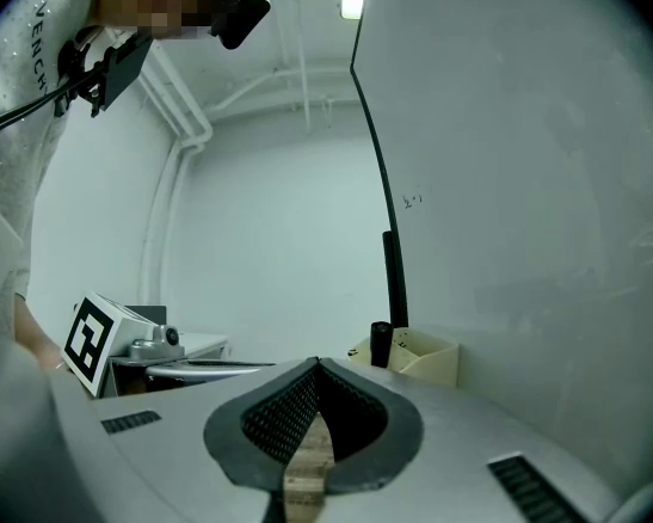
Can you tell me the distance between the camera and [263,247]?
1.64 m

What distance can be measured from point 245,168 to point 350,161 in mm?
1161

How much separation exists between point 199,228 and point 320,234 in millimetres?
1289

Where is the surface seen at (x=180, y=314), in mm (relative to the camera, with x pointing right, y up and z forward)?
(-1502, -552, 1502)

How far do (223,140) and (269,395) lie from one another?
2.72 meters

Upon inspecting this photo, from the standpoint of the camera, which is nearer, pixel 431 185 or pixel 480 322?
pixel 480 322

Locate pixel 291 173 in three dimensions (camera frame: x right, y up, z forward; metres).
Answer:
(-0.357, 0.927, 1.771)

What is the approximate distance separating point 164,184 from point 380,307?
245.6 cm

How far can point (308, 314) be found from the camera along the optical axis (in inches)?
61.59

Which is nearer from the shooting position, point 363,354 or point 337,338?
point 363,354

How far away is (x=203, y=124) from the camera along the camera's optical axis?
4.702ft

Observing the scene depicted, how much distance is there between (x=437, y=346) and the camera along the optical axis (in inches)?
7.52

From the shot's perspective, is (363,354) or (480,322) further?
(363,354)

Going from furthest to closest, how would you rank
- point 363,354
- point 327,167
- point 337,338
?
point 327,167 > point 337,338 > point 363,354

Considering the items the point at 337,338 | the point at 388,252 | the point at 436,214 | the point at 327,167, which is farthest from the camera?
the point at 327,167

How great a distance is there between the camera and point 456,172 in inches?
6.15

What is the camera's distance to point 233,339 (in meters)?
1.50

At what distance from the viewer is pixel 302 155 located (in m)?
1.81

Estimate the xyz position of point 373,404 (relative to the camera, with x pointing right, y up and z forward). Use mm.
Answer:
(20, -57, 61)

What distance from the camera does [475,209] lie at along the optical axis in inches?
5.53

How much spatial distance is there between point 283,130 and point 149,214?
1743mm

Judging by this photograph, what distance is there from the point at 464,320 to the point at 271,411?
0.19 m

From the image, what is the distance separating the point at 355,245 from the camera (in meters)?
1.67
